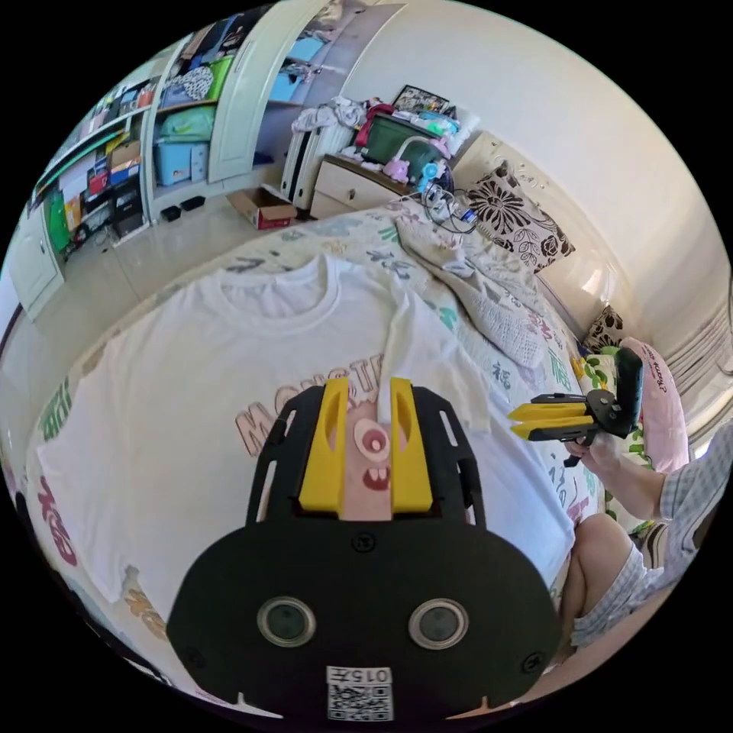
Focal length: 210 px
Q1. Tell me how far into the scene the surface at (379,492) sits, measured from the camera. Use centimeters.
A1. around 23.0 cm

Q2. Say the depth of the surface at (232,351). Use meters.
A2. around 0.252 m

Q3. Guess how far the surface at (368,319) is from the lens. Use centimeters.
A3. around 36.5 cm

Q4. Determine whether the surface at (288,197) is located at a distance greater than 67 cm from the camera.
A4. yes

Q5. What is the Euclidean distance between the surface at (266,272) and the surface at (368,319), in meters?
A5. around 0.205 m

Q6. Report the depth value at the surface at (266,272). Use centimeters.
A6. around 33.7 cm

